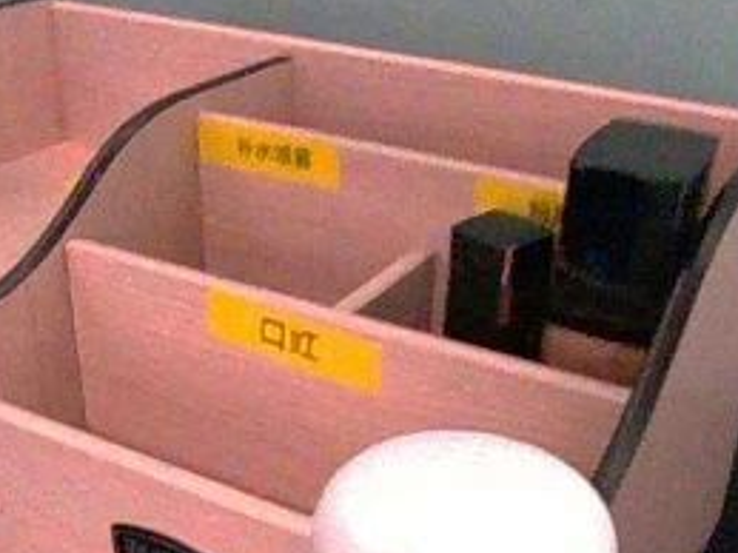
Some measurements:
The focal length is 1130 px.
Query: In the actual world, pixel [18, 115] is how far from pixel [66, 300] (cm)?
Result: 14
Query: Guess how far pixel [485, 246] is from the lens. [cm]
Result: 27
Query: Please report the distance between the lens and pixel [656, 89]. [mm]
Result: 425
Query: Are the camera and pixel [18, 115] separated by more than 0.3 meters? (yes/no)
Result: Yes.
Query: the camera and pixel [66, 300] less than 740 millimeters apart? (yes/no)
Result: Yes.
